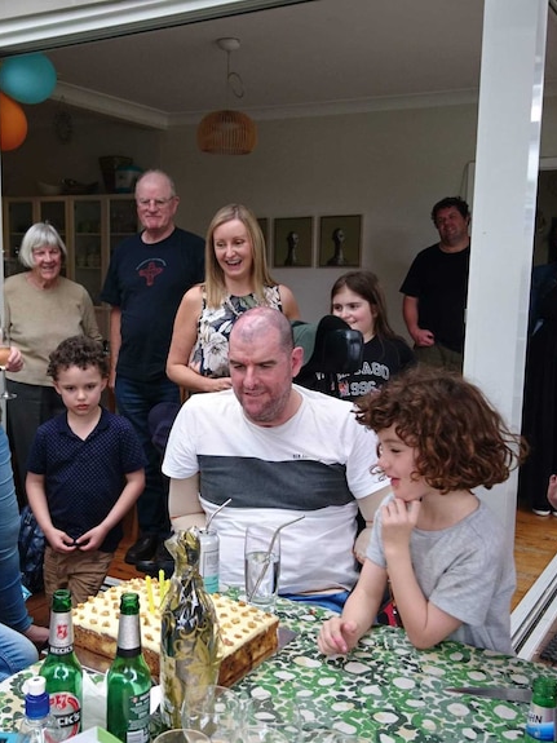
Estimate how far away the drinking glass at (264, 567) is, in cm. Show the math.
Endpoints: (271, 529), (268, 608)
Actual size ≈ 15.4 cm
Size in pixels = sqrt((271 - 268)^2 + (608 - 529)^2) = 79 px
Focal length ≈ 780 px
Depth = focal length * actual size / size in pixels = 780 * 15.4 / 79 = 152.1 cm
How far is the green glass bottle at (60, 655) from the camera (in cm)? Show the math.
Endpoints: (54, 592), (75, 735)
Actual size ≈ 20.0 cm
Size in pixels = sqrt((75 - 54)^2 + (735 - 592)^2) = 145 px
Depth = focal length * actual size / size in pixels = 780 * 20.0 / 145 = 107.6 cm
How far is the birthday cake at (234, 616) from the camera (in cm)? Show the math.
Endpoints: (73, 613), (276, 651)
Actual size ≈ 33.5 cm
Size in pixels = sqrt((276 - 73)^2 + (651 - 613)^2) = 207 px
Depth = focal length * actual size / size in pixels = 780 * 33.5 / 207 = 126.2 cm
